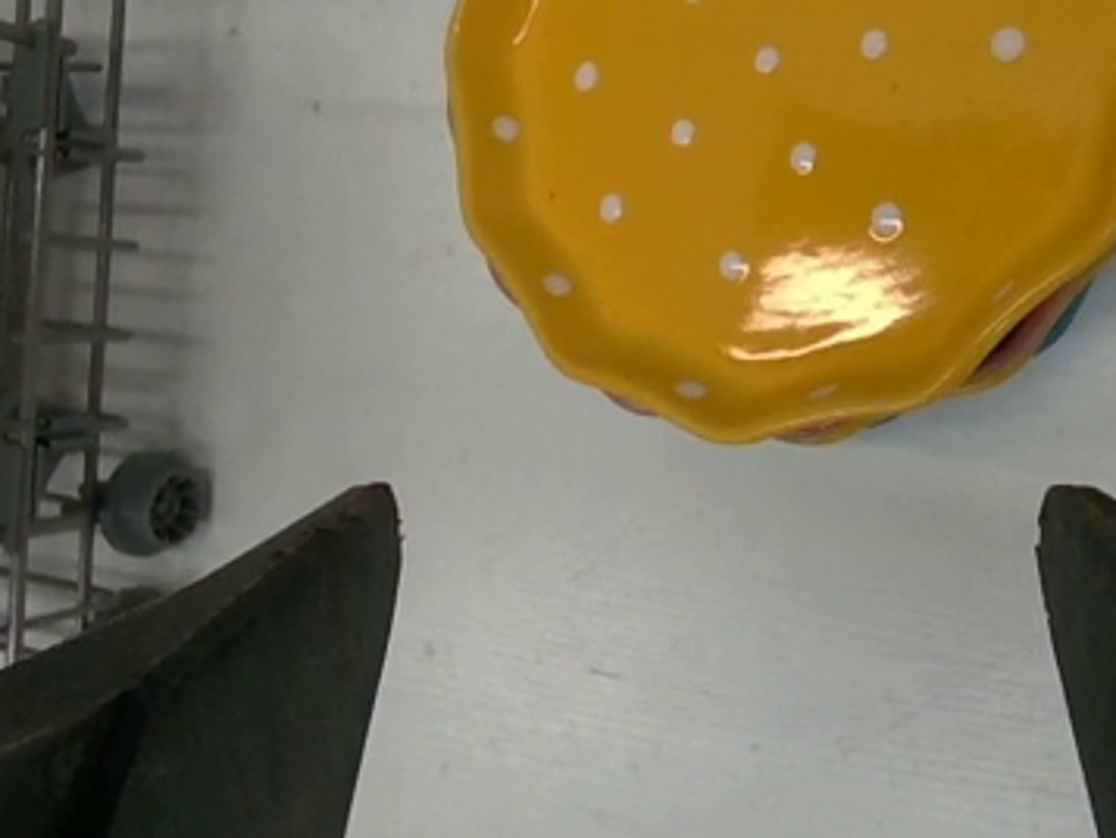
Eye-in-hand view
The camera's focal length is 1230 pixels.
Measured across, the small wheel located at (160,492) comes to 3.5 cm.
The camera sees the small wheel located at (160,492) at a depth of 40.8 cm.
